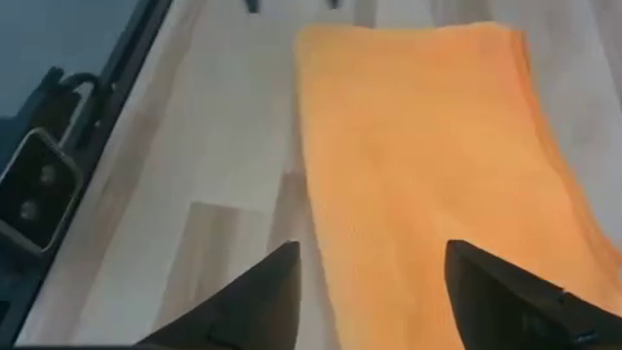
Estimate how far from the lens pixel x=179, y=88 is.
roughly 263mm
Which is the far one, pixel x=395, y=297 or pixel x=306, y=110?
pixel x=306, y=110
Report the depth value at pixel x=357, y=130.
roughly 252mm
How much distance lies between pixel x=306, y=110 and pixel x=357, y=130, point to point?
roughly 34mm
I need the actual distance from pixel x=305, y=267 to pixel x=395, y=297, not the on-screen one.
roughly 47mm
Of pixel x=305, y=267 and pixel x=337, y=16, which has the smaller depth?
pixel x=305, y=267
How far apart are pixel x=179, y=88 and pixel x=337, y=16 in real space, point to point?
roughly 127mm
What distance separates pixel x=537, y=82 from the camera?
roughly 288mm
